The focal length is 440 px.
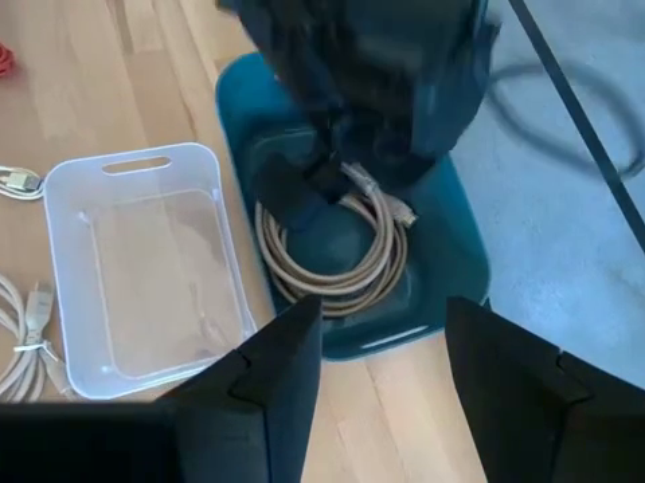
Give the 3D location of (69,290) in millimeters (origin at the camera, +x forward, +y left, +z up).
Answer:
(367, 206, -40)

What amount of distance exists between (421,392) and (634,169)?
173.8cm

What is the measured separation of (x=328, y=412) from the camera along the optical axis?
1.402ft

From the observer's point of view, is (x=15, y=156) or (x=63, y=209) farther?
(x=15, y=156)

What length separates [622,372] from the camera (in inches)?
56.19

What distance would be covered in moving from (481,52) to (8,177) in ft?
1.450

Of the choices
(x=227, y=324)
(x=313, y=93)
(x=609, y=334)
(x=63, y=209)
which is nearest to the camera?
(x=313, y=93)

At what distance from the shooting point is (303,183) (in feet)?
1.085

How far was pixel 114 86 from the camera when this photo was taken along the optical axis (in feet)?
1.581

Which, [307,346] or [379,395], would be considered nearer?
[307,346]

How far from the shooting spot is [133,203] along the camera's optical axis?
0.452m

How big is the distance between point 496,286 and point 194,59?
1227 millimetres

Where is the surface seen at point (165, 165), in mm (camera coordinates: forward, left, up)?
(419, 146, 71)

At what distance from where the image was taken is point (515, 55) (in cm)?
171.4

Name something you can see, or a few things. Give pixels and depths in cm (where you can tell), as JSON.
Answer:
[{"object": "clear plastic tray", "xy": [148, 269]}, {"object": "teal bin", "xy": [457, 269], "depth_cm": 39.6}, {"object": "coiled beige USB cable", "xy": [329, 250]}]

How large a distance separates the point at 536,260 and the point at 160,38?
1.380 metres

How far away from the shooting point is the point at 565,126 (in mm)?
1661

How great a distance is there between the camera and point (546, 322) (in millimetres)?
1425
